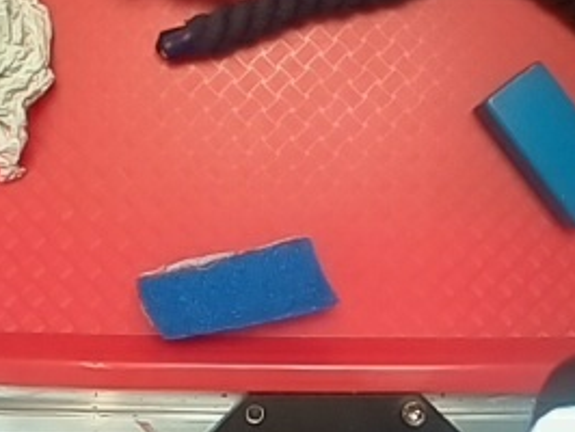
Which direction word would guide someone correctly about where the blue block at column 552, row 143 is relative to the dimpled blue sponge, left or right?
Right
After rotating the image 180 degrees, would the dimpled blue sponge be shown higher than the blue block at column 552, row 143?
Yes
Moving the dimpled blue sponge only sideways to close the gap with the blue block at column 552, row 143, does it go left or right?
Right
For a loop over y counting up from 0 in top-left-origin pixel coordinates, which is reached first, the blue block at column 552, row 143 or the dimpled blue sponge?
The blue block
